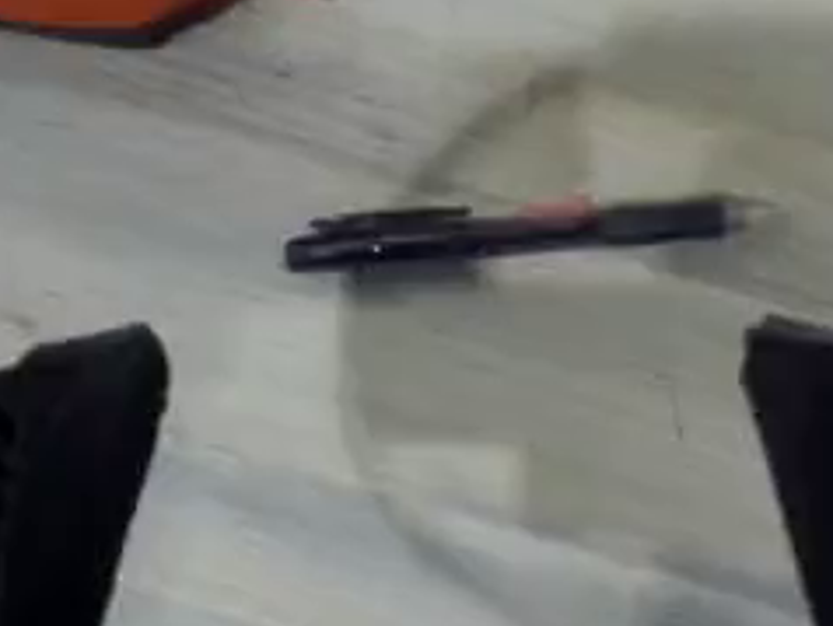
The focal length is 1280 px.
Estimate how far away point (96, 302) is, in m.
0.391
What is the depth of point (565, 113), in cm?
37.0
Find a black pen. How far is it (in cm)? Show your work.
Pixel: (411, 236)
Edges: (287, 247), (761, 209)
Size in the image = √((761 − 287)² + (247 − 209)²) = 476 px
Actual size ≈ 13.8 cm
Distance = focal length × actual size ÷ size in the image = 1280 × 13.8 ÷ 476 = 37.1 cm
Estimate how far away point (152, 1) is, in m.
0.343
